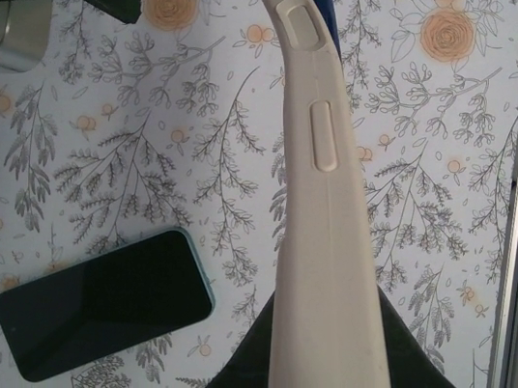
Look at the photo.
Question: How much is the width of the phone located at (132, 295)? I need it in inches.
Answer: Somewhere near 2.7 inches.

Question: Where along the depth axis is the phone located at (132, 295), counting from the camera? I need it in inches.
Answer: It's roughly 11.7 inches from the lens.

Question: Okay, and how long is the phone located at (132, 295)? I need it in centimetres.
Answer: It's about 14.6 centimetres long.

